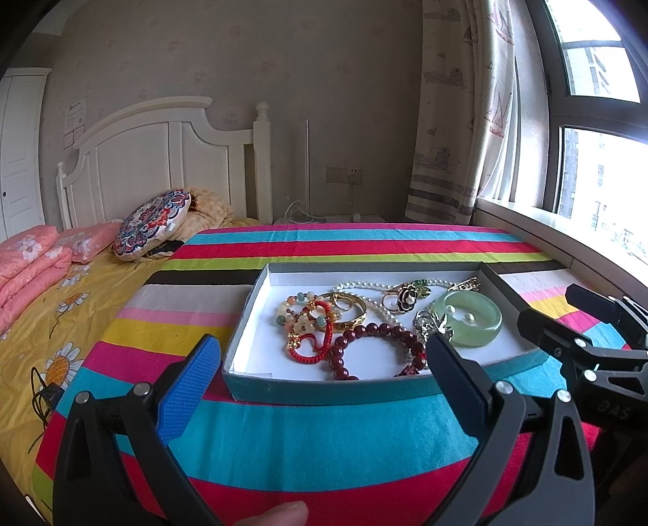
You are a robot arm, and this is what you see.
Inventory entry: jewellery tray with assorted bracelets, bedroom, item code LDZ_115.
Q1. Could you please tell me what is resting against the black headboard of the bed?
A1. The headboard is actually white, with a patterned round cushion in front of it.

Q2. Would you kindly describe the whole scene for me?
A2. A tray-like box holding assorted bracelets and beads sits on a multicoloured striped cloth, with dark gripper arms in the foreground. Behind it are a bed with a white headboard, yellow floral bedding and pink pillows. A curtain hangs beside a window on the right.

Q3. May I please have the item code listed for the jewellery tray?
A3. It is LDZ_115.

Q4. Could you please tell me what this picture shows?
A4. It shows a bedroom where gripper arms are positioned around a shallow box of bracelets and other jewellery on a brightly striped cloth.

Q5. Which is nearer to the camera, would you say: the point near (406,300) or the shallow teal box near (324,390)?
A5. The shallow teal box

